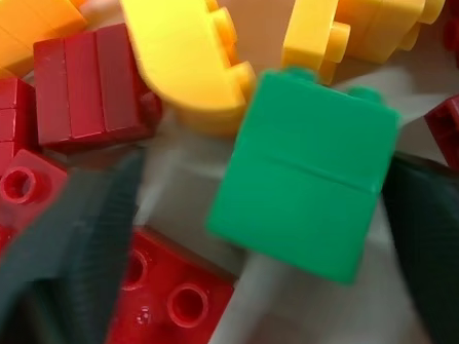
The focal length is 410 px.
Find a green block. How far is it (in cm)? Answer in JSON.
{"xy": [305, 170], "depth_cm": 8.5}
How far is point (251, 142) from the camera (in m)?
0.087
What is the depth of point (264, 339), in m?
0.102
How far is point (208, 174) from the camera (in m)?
0.114
